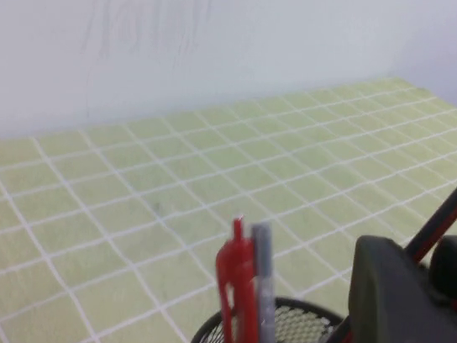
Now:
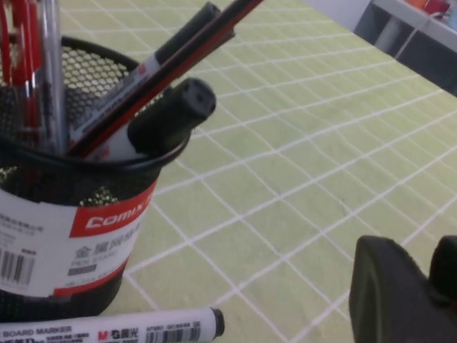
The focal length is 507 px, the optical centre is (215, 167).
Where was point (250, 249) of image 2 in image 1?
out of view
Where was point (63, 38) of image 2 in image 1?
[276, 298]
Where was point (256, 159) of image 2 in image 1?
hidden
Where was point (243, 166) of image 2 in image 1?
out of view
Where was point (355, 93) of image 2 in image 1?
out of view
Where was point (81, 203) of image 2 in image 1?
out of view
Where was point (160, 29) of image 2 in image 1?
[311, 171]
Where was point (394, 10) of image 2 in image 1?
out of view
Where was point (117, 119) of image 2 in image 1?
out of view
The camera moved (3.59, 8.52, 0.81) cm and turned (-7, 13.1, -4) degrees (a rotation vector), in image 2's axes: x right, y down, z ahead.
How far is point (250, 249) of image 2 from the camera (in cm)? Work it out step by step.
In image 1: out of view, so can't triangulate
Depth by eye ~ 31.4 cm
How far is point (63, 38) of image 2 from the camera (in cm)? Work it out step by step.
In image 1: (276, 298)
Lens distortion: small
Corrected for the turn = (276, 298) rotated by (7, -13.1, 4) degrees = (152, 233)
Parallax in y = 233 - 38 = 195 px
Pixels from centre = 233 - 167 = 66 px
Depth = (focal length * move down - pixels from centre * move ahead) / parallax = (507 * 8.52 - 66 * 0.81) / 195 = (4319.64 - 53.46) / 195 = 4266.18 / 195 = 21.9 cm
